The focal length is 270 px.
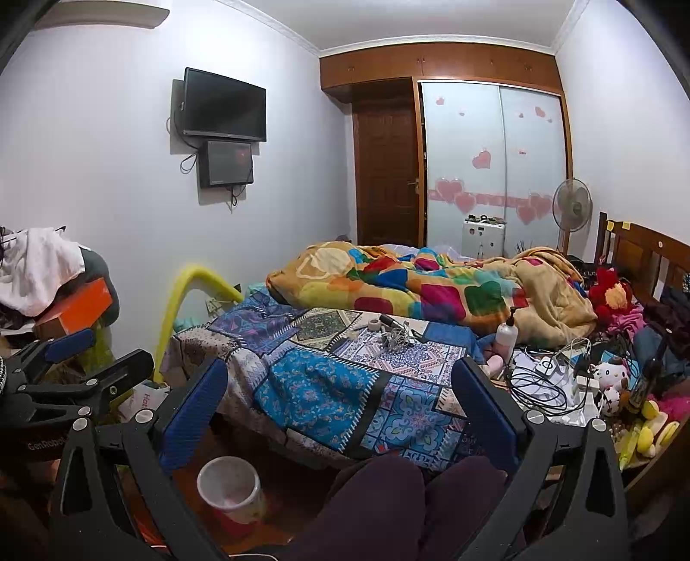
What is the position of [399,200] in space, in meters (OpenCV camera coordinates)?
(0.751, -1.035, 3.046)

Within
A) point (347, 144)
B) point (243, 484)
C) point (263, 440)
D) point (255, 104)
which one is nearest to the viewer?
point (243, 484)

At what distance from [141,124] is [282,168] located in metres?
1.271

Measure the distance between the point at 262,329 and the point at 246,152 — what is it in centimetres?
131.2

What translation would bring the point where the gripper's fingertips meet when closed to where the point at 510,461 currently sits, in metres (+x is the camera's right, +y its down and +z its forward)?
(0.060, 0.026, -0.066)

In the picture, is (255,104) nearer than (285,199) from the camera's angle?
Yes

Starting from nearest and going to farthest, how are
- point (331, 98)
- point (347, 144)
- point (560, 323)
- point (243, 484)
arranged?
point (243, 484), point (560, 323), point (331, 98), point (347, 144)

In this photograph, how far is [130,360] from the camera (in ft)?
0.371

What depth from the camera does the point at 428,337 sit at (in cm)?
70.8

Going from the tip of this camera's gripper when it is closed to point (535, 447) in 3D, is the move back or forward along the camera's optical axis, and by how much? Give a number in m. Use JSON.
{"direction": "back", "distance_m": 0.075}

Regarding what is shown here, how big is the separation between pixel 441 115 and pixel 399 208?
1.291 metres

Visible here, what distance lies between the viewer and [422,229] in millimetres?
2461

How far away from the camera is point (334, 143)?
9.120 ft

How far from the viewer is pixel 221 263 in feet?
5.240

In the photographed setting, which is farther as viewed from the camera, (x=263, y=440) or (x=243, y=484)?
(x=263, y=440)

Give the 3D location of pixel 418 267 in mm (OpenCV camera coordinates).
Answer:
(408, -92, 1296)

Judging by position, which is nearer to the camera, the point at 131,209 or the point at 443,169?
the point at 131,209

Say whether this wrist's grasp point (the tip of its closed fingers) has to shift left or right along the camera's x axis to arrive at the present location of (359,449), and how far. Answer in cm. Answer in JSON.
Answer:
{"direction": "right", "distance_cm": 4.6}

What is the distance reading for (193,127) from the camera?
1.093m

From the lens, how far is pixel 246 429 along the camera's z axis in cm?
94.6

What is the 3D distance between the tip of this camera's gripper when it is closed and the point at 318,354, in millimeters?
568

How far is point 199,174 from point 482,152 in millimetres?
2311

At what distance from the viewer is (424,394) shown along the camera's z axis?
1.656 ft

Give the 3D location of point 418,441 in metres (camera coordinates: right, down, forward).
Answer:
(0.167, 0.321, 0.461)

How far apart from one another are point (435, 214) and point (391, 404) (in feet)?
7.246

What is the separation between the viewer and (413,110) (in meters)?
2.544

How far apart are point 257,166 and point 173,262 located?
3.100ft
